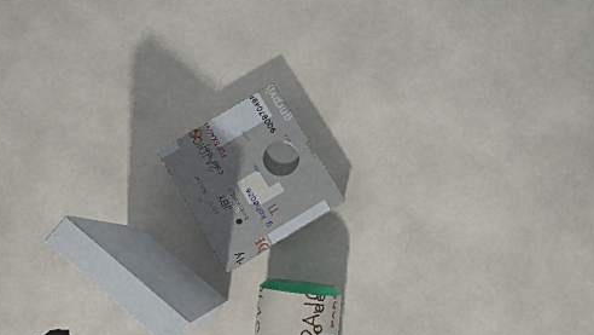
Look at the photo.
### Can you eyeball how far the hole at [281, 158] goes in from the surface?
0.4 inches

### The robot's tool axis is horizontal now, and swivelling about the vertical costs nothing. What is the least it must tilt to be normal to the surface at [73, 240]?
90 degrees

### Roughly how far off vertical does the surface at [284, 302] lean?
70 degrees

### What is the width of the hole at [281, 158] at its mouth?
1.0 inches

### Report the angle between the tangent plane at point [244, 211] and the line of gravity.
90 degrees

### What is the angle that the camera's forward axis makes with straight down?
10 degrees

